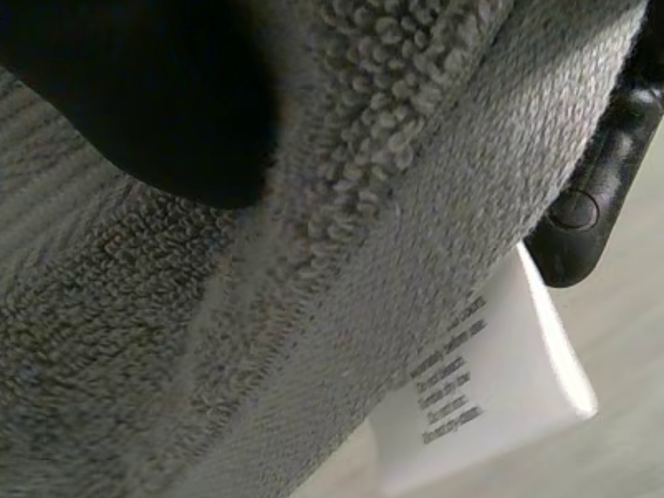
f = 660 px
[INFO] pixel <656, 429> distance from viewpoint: 53.3 centimetres.
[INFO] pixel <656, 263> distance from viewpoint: 52.8 centimetres.
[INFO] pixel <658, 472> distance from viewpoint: 53.5 centimetres.
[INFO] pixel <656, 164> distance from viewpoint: 52.4 centimetres.
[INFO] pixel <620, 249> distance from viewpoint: 53.0 centimetres.
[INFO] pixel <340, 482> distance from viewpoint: 54.8 centimetres.
